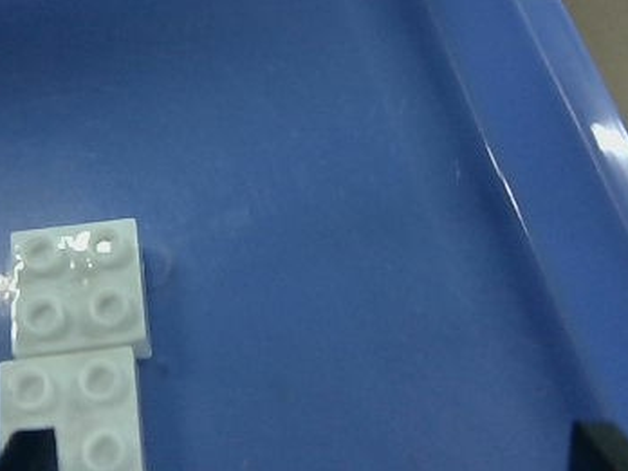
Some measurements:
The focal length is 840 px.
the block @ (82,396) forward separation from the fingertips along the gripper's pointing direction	1.4 in
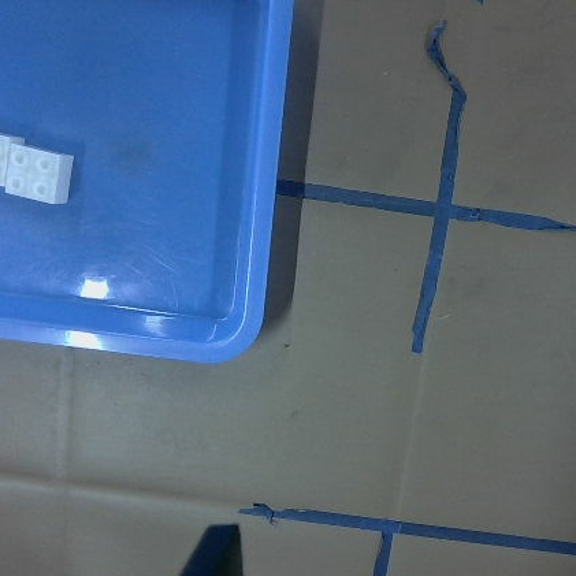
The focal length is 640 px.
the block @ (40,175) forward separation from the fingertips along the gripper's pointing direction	10.3 in
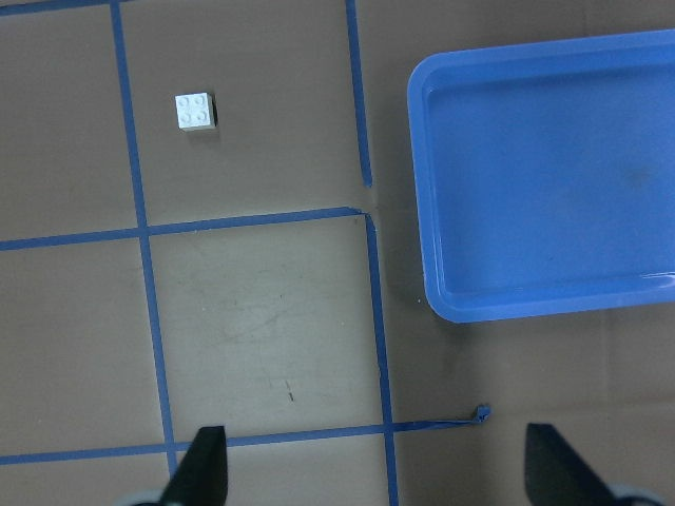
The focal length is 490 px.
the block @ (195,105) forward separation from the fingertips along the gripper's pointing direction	13.9 in
